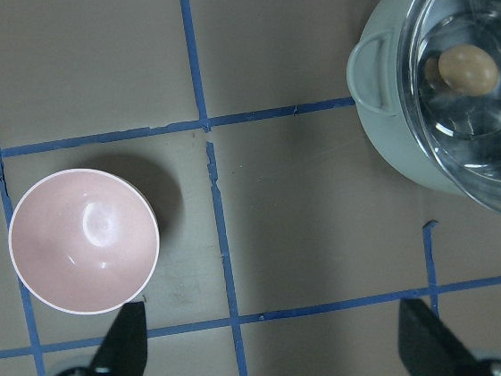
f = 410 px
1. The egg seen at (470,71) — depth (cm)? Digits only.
39.1
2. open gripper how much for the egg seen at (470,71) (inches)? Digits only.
2.2
